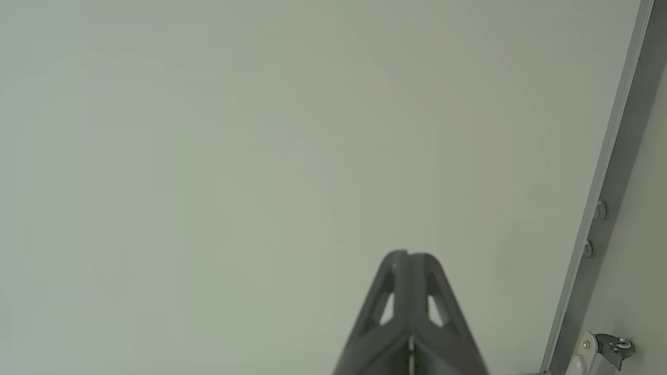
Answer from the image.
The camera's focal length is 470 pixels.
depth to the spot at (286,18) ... 652 mm
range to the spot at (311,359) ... 919 mm
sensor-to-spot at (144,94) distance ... 695 mm
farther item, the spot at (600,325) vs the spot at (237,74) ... The spot at (600,325)
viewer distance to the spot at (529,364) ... 935 mm
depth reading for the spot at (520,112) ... 688 mm
